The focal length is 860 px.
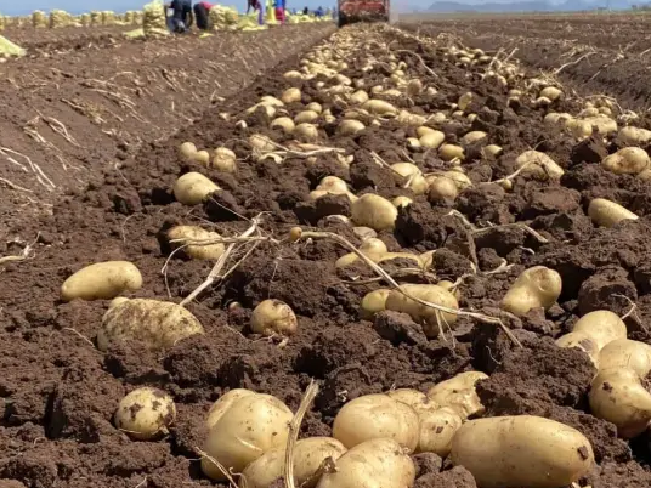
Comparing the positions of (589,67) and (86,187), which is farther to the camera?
(589,67)

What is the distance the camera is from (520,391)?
264 centimetres

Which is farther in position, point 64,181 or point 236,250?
point 64,181

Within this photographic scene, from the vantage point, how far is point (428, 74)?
12.8 m

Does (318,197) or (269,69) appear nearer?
(318,197)

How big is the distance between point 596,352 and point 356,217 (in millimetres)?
2039

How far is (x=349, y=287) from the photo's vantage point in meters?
3.71

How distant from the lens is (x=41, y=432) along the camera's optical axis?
297 cm

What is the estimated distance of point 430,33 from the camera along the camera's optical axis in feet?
102

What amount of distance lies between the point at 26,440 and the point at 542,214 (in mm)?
2932

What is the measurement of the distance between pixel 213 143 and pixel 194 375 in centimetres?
432

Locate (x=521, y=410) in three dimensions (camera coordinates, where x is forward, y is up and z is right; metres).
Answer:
(2.53, -0.50, 0.59)

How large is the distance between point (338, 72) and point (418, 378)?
10.3 m

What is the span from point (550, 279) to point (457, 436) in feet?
4.08

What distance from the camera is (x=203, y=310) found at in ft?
12.3

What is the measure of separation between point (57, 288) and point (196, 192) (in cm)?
127

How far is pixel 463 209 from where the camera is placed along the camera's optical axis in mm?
4993

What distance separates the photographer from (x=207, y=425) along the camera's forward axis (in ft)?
8.88

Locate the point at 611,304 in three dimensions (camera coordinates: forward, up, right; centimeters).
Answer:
(335, -24, 114)

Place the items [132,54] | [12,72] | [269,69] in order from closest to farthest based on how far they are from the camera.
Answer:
[12,72] → [132,54] → [269,69]

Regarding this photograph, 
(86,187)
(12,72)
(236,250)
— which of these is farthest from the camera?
(12,72)

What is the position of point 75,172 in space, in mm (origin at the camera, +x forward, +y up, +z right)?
(7161, 558, -1968)

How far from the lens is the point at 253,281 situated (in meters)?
3.81
